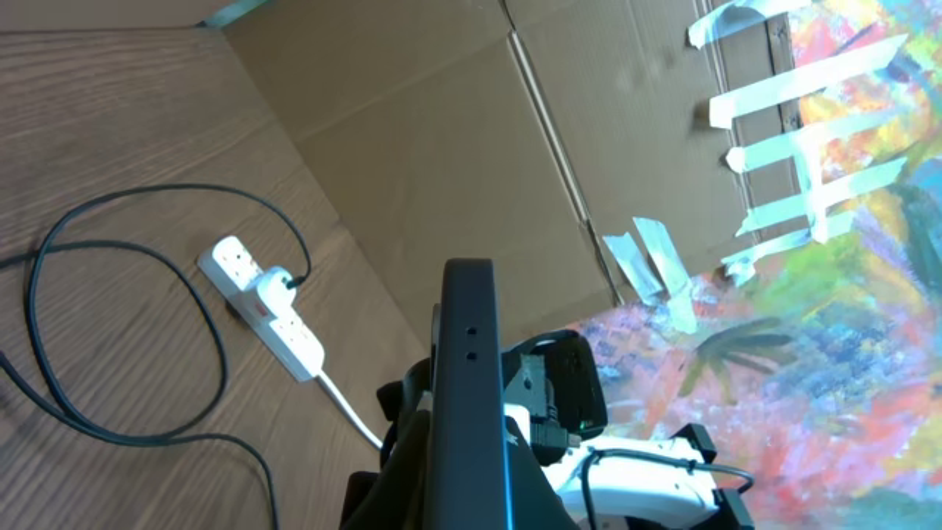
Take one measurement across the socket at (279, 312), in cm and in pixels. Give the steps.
True size ~ 20.5 cm
Opposite edges: (219, 243), (323, 363)
Apparent size = sqrt((323 - 219)**2 + (363 - 243)**2) = 159 px
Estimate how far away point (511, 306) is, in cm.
105.5
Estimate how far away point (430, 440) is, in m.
0.070
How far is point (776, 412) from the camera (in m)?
1.236
